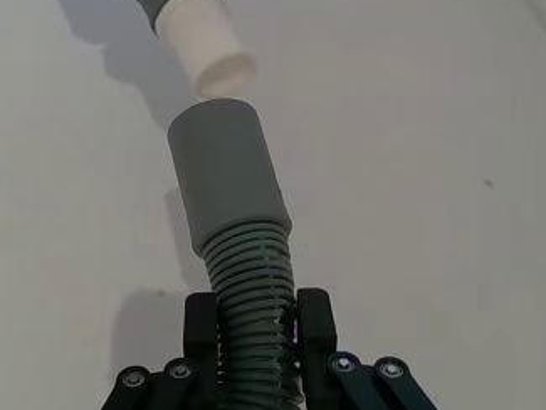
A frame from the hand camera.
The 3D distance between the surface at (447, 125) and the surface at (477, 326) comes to 5 in.
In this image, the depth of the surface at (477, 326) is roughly 13 in.
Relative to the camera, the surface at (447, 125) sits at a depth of 16 in.
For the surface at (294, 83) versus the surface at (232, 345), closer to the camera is the surface at (232, 345).
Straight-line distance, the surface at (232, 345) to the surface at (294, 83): 9 in.
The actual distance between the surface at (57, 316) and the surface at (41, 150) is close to 3 in.
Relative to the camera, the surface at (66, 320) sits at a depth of 10 in.
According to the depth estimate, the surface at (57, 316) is 10 in from the camera.
